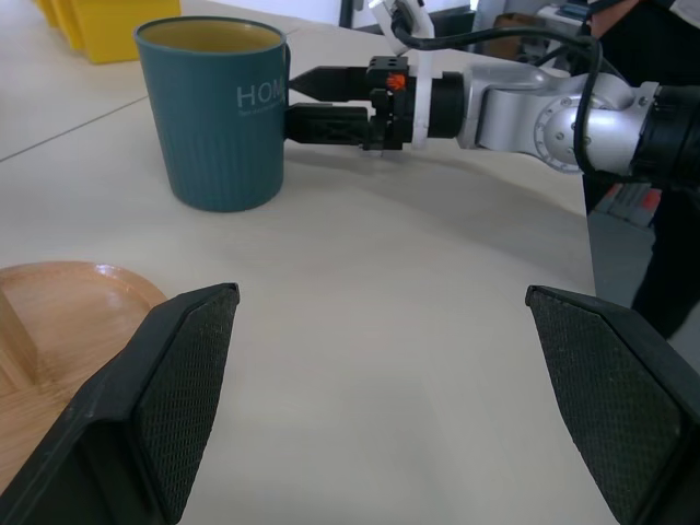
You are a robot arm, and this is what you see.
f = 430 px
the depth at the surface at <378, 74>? 30.5 centimetres
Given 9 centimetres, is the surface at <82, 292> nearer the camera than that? no
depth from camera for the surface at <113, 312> 19.7 centimetres
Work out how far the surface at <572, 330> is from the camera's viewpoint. 8.4 centimetres
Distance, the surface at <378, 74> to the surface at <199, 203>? 15.4 centimetres
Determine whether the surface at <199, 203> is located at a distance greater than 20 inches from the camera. no
